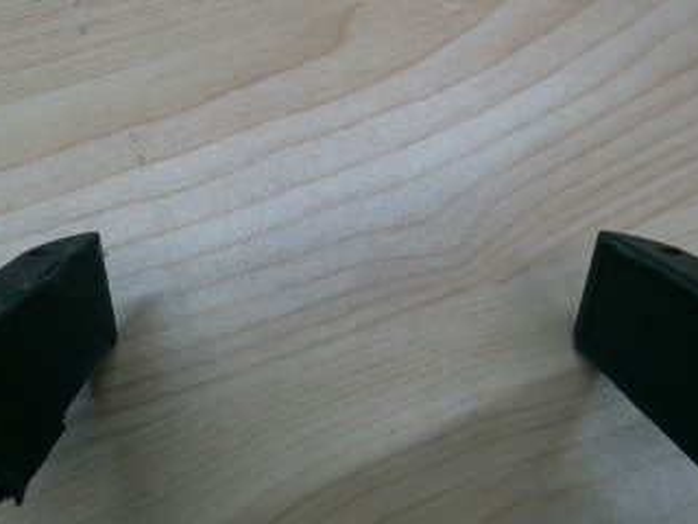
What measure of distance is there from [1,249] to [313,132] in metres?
0.077

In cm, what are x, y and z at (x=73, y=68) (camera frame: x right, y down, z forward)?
(-7.3, -5.1, 11.9)

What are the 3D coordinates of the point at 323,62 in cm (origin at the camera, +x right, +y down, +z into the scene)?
(-0.7, -5.3, 12.6)

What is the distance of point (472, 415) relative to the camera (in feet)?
0.316

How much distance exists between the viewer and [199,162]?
11.2cm

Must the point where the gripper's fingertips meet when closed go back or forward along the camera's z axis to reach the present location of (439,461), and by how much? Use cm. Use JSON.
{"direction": "back", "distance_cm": 2.0}

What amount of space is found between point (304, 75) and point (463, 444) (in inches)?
3.78

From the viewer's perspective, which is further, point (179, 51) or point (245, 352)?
point (179, 51)

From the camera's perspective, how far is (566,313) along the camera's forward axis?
10.6 cm

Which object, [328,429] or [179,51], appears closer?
[328,429]

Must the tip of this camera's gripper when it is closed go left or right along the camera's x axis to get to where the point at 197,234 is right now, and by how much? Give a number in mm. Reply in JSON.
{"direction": "left", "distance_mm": 35}

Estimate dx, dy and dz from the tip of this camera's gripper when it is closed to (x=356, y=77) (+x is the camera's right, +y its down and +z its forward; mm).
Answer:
(1, -51, 13)

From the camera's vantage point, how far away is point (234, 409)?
0.302 feet

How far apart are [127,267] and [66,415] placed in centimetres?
3.2

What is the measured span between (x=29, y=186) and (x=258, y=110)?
2.27 inches

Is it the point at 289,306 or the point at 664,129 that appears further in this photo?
the point at 664,129

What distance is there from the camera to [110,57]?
0.397 feet

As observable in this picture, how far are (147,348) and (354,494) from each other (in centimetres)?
5.0

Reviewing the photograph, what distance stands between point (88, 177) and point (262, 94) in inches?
1.87

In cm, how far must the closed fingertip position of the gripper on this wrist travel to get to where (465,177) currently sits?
3.5

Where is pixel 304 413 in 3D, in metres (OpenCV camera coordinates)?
(-0.009, 0.030, 0.093)

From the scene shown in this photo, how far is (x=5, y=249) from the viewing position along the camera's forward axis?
0.099 metres

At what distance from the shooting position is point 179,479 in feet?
0.284

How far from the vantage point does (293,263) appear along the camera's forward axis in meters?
0.104

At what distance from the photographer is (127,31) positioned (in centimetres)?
12.5
